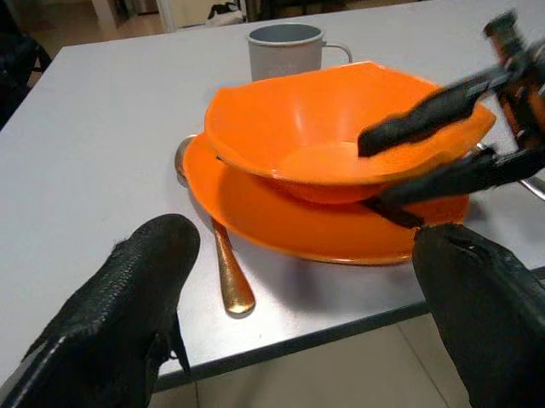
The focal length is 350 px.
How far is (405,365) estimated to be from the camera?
0.831 meters

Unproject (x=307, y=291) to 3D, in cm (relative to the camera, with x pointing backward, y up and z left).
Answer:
(-20.9, -5.3, -1.9)

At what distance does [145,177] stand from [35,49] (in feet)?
3.357

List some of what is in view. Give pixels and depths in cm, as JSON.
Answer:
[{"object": "gold spoon", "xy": [226, 264], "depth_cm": 22.4}, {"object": "orange plate", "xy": [281, 213], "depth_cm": 24.8}]

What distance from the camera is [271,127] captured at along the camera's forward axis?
0.298 metres

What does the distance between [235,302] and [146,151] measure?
205mm

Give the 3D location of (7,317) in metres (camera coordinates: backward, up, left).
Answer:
(-0.213, -0.070, 0.167)

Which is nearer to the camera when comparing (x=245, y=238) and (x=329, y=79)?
(x=245, y=238)

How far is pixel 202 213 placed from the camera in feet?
0.861

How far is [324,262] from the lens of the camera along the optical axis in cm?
20.9

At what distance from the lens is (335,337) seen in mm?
194

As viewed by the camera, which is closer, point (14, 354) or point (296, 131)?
point (14, 354)

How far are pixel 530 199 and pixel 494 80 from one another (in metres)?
0.122

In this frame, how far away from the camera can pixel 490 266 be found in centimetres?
6.9

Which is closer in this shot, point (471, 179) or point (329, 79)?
point (471, 179)

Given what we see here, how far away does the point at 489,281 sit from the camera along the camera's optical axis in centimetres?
6.8

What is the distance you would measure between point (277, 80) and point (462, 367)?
0.901 ft

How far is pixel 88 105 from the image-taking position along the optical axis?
44.1 centimetres
